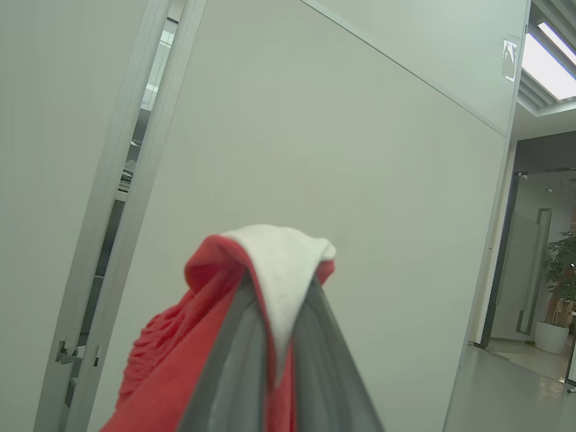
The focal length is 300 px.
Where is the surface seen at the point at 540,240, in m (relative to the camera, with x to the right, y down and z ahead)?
(3.240, 0.320, 3.897)

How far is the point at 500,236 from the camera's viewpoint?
3.453 meters

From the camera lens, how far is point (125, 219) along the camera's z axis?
477mm

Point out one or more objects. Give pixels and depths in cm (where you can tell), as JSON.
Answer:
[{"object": "white panel", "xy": [278, 260]}, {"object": "pale wall panel", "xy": [336, 149], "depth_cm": 65.7}]

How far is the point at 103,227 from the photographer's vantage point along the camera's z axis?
18.32 inches

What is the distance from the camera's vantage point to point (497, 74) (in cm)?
91.6

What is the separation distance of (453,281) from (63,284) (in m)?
0.924

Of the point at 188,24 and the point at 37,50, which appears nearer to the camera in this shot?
the point at 37,50

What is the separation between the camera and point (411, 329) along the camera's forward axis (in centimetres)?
78.4

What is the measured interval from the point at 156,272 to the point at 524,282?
4.615 metres

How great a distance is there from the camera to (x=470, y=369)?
9.083ft

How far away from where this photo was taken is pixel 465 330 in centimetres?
87.9

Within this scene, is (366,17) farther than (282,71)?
Yes

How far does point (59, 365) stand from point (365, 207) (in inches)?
25.85

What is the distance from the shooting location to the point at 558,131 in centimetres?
352.4

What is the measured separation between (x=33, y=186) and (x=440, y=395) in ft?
3.535

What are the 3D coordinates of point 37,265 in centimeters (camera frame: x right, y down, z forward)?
(-38.6, 7.7, 42.0)

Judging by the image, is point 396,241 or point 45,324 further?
point 396,241
